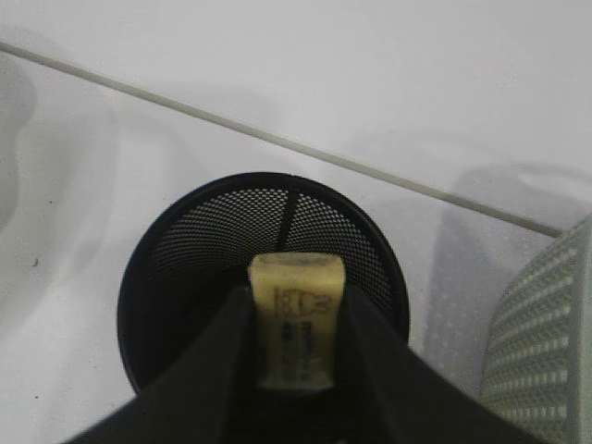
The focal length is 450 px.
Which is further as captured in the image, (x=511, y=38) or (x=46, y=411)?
(x=511, y=38)

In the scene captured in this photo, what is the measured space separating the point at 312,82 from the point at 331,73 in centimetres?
1.6

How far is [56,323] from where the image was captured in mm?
217

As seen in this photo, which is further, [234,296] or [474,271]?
[474,271]

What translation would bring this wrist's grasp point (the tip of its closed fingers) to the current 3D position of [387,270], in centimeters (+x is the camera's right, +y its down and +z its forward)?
(2.9, -0.5, 2.0)

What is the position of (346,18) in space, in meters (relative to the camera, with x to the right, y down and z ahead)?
(0.034, -0.130, 0.320)

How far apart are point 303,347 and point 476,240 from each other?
0.182 m

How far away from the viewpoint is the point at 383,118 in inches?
11.34

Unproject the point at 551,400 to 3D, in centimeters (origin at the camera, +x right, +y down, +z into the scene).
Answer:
(8.4, 6.5, 15.0)

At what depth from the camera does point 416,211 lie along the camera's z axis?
10.35 inches

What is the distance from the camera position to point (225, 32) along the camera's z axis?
0.994 feet

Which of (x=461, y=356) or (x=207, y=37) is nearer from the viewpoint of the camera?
(x=461, y=356)

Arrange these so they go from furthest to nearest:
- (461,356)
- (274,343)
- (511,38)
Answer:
(511,38), (461,356), (274,343)

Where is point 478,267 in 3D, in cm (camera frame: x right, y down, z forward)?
(10.0, 3.5, 25.3)

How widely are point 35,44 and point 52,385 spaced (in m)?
0.202

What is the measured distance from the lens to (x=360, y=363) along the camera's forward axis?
83mm

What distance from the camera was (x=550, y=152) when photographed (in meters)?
0.291

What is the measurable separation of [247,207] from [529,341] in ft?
0.394

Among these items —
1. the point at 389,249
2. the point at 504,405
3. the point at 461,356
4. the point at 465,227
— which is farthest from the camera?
the point at 465,227

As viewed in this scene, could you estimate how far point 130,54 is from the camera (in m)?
0.288

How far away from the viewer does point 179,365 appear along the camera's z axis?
8.1 cm

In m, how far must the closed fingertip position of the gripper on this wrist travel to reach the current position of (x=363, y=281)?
0.043

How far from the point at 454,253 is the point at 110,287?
18.3cm

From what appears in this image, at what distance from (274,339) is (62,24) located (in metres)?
0.275

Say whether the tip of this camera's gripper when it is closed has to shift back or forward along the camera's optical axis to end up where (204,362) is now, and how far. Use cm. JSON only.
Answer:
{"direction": "back", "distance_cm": 4.0}

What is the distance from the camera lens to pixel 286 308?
10.5cm

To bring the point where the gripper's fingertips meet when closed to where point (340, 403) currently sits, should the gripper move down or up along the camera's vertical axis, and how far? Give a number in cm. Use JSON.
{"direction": "down", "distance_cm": 2.2}
